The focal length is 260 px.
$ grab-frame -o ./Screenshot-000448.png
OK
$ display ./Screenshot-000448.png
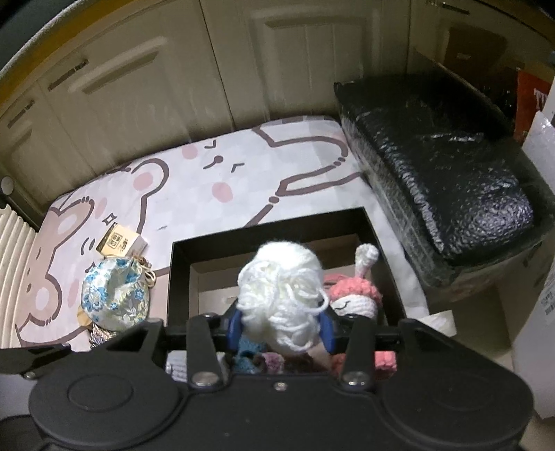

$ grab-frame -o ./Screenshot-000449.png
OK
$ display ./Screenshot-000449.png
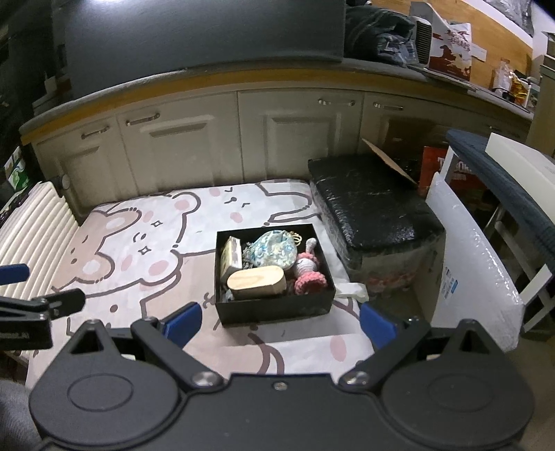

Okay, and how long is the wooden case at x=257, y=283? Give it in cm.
9.3cm.
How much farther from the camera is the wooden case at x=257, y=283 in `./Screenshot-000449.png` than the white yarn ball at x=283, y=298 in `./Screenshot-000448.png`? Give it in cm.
28.2cm.
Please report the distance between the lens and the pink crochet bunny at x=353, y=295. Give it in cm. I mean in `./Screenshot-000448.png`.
21.7cm.
